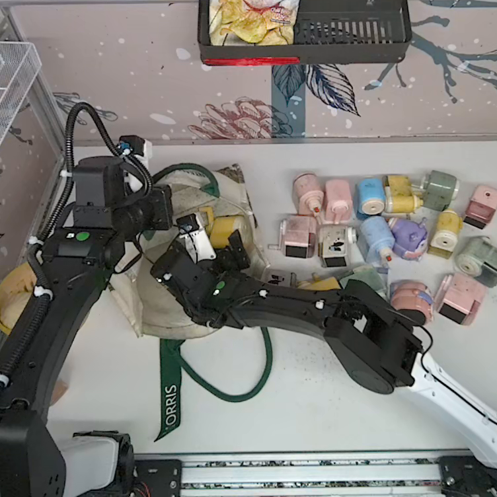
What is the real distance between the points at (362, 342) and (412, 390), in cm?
9.7
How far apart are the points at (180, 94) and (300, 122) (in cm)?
31.3
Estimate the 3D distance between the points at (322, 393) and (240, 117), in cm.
68.2
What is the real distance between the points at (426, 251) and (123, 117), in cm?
79.7
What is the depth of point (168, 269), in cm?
76.1
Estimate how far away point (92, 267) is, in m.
0.55
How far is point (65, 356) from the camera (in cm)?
49.7
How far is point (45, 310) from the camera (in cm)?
49.2
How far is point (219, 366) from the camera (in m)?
0.87
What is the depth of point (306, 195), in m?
1.03
